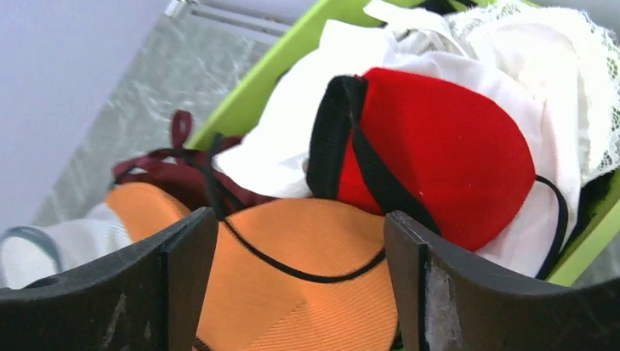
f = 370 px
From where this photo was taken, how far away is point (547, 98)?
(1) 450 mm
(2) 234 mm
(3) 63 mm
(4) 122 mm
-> (2)
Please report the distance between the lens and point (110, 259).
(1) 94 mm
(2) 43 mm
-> (1)
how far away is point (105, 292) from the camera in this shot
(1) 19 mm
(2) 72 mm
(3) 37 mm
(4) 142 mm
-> (2)
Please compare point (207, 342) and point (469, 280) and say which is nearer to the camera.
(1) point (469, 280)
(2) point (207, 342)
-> (1)
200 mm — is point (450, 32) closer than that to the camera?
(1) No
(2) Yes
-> (1)
